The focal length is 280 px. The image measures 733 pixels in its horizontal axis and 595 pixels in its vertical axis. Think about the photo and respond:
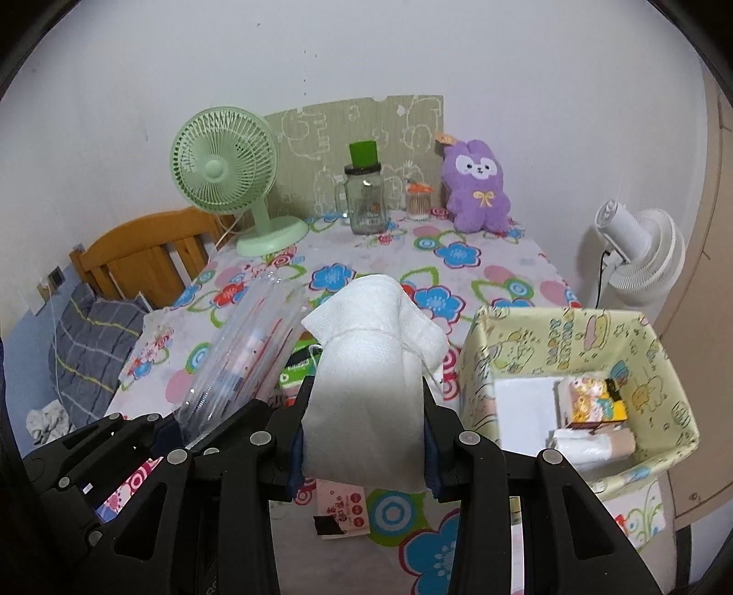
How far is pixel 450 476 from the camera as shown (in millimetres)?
66

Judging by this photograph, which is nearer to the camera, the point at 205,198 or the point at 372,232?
the point at 205,198

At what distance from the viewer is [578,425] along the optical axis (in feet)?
0.602

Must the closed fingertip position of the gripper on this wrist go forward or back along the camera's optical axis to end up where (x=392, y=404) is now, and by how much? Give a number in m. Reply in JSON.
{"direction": "back", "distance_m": 0.044}

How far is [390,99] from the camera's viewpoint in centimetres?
48.4

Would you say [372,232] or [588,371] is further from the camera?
[372,232]

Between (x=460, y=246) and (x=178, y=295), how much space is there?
918 millimetres

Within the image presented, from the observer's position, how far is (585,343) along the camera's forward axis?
0.677 ft

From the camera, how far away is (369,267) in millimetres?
463

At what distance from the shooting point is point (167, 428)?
9.8 cm

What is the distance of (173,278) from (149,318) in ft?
0.781

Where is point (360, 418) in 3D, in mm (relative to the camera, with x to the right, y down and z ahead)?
(-1, 33, 84)

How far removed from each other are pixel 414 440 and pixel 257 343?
87mm

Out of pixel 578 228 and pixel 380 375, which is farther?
pixel 578 228

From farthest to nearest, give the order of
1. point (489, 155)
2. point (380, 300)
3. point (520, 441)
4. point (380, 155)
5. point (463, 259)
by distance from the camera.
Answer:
point (380, 155) → point (489, 155) → point (463, 259) → point (520, 441) → point (380, 300)

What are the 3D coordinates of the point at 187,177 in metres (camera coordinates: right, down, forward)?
(-0.328, -0.253, 0.403)

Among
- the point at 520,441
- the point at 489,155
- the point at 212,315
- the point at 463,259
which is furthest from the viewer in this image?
the point at 489,155

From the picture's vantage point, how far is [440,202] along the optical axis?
0.639 m

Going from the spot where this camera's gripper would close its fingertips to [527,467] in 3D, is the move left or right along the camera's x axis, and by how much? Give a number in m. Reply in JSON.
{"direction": "right", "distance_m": 0.048}

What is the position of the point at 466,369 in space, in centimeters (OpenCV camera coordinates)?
(8.6, 4.7, 22.4)

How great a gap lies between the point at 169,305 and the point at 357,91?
94.1 cm

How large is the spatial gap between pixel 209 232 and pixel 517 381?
0.785 m

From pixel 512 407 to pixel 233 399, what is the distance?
23.8 cm

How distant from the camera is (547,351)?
8.62 inches

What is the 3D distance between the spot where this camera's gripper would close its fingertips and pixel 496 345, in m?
0.150

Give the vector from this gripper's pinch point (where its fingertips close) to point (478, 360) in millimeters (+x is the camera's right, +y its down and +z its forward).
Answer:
(78, -4, 53)

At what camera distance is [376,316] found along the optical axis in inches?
4.19
